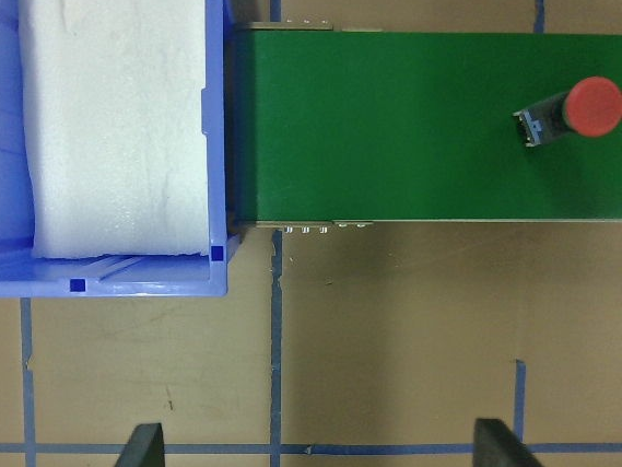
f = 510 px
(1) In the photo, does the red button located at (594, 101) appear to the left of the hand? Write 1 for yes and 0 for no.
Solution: 0
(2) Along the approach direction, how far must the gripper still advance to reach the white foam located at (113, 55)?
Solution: 294 millimetres
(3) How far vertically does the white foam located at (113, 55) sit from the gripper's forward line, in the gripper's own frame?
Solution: Up by 193 millimetres
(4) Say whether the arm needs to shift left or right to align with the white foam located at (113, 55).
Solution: Left
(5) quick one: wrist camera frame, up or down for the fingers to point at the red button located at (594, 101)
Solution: Up
